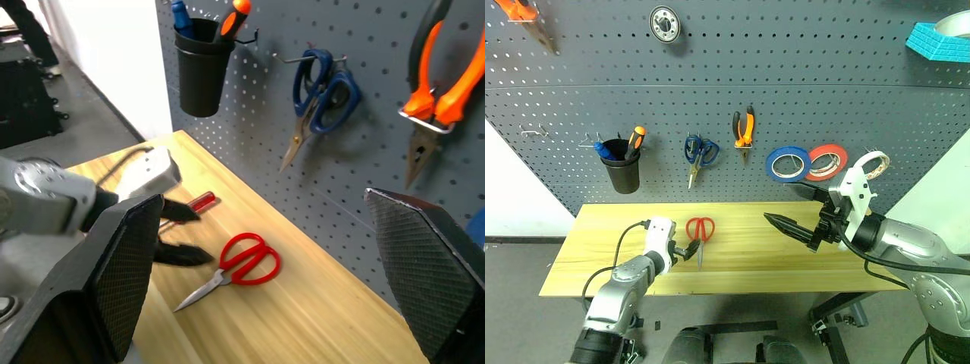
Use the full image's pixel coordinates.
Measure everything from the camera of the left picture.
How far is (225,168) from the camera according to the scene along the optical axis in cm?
62.3

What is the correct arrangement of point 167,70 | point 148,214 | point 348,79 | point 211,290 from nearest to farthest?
point 148,214 → point 348,79 → point 211,290 → point 167,70

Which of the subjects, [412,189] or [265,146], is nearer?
[412,189]

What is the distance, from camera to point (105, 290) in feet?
0.20

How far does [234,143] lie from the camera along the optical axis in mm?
568

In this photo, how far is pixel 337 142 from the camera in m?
0.35

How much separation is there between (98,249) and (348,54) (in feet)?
0.99

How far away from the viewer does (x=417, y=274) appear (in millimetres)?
75

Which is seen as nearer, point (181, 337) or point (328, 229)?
point (181, 337)

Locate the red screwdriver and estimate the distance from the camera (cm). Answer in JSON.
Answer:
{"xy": [200, 201], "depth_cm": 53.4}

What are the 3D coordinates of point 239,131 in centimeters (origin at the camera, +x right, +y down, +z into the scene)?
(0.2, -9.0, 53.3)

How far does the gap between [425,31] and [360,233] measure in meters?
0.26

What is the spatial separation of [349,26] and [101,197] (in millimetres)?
297

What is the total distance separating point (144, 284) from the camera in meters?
0.08

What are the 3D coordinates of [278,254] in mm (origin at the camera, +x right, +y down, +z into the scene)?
(61, 112, 456)

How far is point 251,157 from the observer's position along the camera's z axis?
53.7 cm

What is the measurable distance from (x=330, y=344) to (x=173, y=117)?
602 mm

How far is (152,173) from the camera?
11.49 inches
